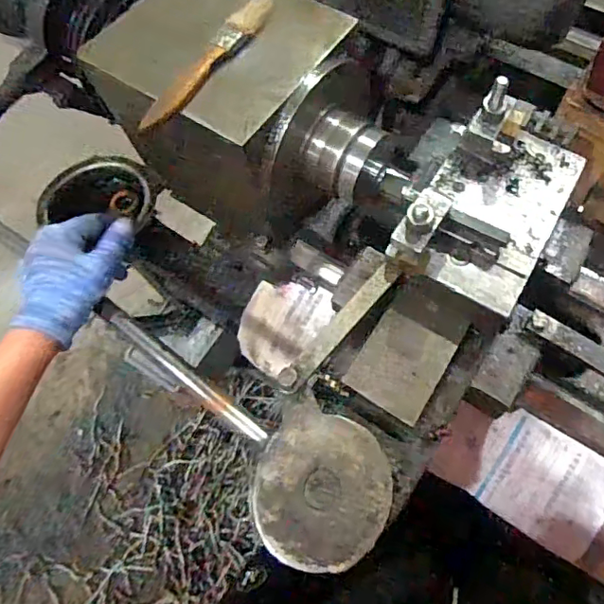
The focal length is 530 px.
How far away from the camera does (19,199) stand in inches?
34.24

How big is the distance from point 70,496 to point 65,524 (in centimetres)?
5.6

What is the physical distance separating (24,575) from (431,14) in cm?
138.7

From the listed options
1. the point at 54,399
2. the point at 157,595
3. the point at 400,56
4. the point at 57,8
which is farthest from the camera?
the point at 54,399

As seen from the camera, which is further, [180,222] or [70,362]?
[70,362]

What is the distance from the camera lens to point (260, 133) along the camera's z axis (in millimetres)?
384

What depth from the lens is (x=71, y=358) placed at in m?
1.43

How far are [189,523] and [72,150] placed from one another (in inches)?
31.94

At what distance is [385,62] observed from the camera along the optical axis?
2.048 ft

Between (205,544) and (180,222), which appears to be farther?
(205,544)

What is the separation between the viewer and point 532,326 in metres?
0.44

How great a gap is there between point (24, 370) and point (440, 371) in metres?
0.32

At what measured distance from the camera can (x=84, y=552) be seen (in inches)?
50.72

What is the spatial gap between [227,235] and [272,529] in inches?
14.24

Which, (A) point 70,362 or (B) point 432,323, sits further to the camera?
(A) point 70,362

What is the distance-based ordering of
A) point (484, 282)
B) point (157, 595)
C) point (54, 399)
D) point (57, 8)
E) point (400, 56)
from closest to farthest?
point (484, 282), point (57, 8), point (400, 56), point (157, 595), point (54, 399)

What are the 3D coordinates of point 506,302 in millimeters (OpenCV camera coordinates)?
(163, -1, 406)

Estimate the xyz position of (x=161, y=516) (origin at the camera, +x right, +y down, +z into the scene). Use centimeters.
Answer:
(-28.6, 44.2, 127.7)

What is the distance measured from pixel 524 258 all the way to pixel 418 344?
0.11 meters

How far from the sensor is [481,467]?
0.54 meters

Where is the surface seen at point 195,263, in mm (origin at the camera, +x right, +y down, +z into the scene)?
(-132, -56, 705)

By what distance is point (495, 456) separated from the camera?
53.6 centimetres

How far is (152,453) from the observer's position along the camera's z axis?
1340 millimetres
